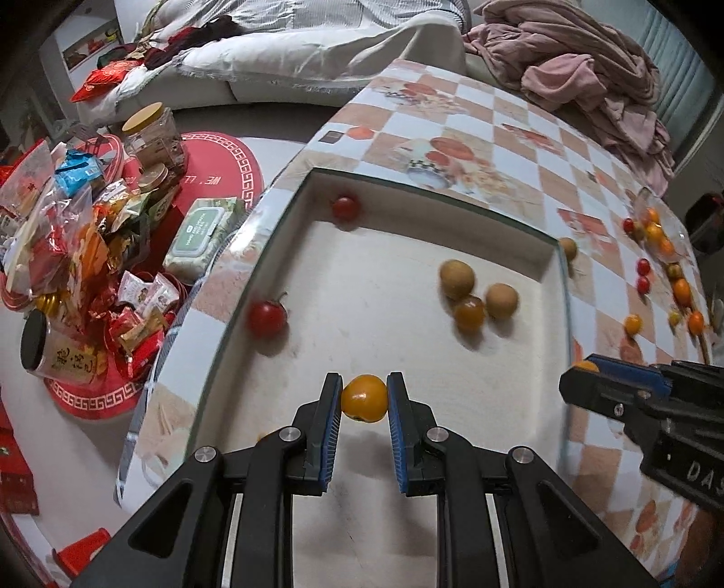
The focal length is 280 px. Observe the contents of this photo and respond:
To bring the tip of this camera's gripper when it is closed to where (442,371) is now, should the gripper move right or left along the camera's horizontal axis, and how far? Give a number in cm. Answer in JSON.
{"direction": "right", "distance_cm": 5.0}

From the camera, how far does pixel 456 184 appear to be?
0.244 metres

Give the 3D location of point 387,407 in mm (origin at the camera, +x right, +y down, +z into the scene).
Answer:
(10, 42, 113)

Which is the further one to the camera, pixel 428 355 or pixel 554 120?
pixel 554 120

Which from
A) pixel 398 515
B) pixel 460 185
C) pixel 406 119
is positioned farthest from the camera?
pixel 406 119

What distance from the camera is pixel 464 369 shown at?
0.171 m

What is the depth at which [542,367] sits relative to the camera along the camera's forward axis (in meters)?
0.175

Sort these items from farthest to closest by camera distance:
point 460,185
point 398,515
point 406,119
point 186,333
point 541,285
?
point 406,119, point 460,185, point 541,285, point 186,333, point 398,515

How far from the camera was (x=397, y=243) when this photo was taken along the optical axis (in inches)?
8.19

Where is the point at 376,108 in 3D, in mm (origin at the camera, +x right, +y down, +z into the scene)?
(15, -260, 295)

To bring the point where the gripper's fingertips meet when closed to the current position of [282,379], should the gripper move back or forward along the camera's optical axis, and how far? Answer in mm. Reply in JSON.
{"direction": "forward", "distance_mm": 31}

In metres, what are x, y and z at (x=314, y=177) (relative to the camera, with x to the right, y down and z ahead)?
(-0.038, -0.101, 0.195)

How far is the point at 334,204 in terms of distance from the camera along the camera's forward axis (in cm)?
20.4

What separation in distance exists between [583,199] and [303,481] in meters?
0.414

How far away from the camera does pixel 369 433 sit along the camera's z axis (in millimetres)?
152

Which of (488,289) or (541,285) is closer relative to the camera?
(488,289)

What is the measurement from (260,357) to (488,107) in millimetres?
473

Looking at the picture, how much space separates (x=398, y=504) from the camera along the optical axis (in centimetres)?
13.5

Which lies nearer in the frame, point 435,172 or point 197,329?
point 197,329

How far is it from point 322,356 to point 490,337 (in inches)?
4.56

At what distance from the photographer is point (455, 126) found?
0.291m

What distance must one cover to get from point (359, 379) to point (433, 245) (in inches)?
5.27

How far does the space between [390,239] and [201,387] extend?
17.5cm

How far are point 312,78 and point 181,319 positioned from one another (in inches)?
43.44

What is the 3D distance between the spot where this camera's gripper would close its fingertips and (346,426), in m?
0.042

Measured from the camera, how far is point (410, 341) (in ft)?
0.580

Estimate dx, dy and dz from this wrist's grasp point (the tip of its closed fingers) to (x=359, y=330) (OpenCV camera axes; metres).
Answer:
(-0.003, -0.021, 0.047)
